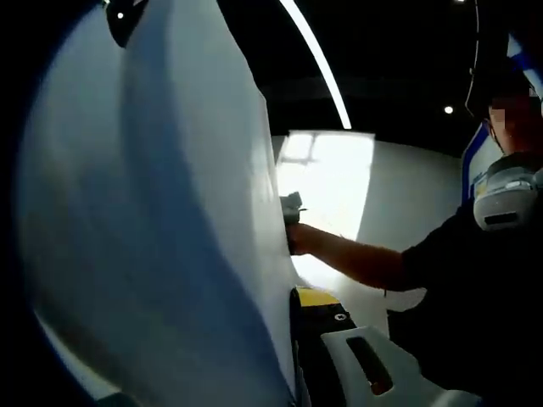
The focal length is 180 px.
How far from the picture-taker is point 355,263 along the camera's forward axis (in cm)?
37.6
